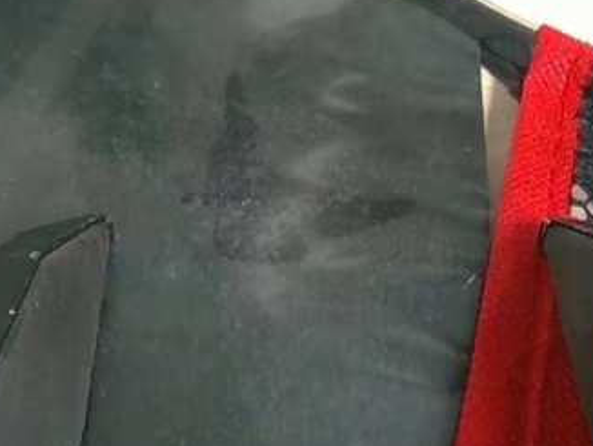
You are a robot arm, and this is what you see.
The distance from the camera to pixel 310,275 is 4.3 inches.
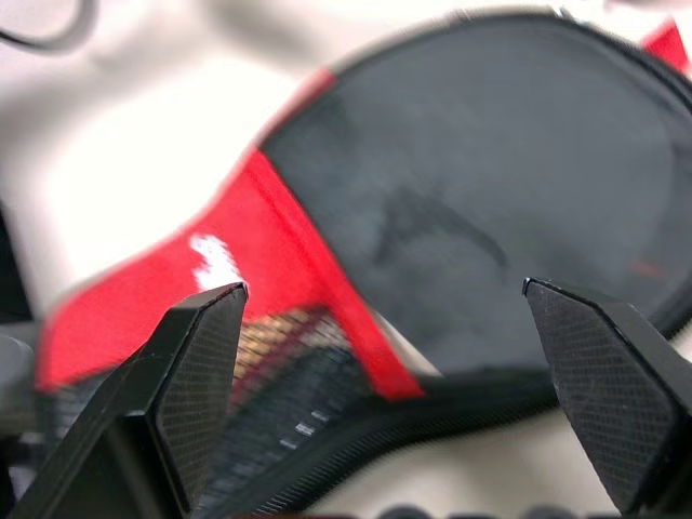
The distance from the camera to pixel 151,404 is 2.3 inches.
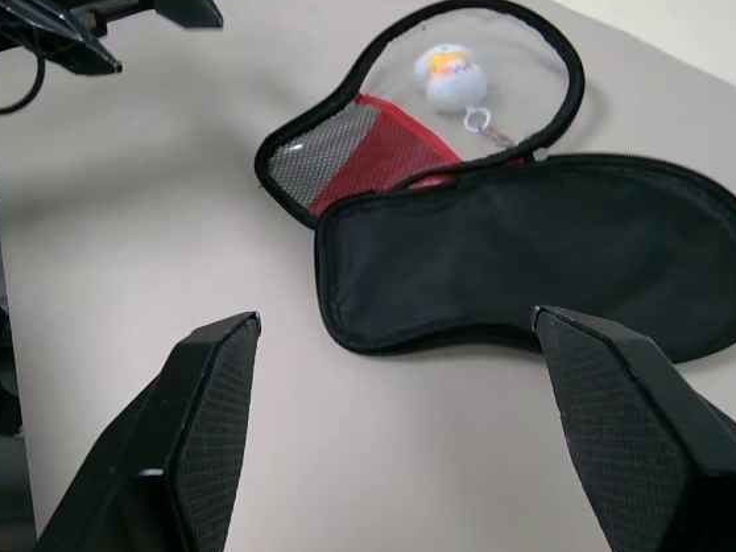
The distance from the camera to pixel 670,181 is 14.1 inches.
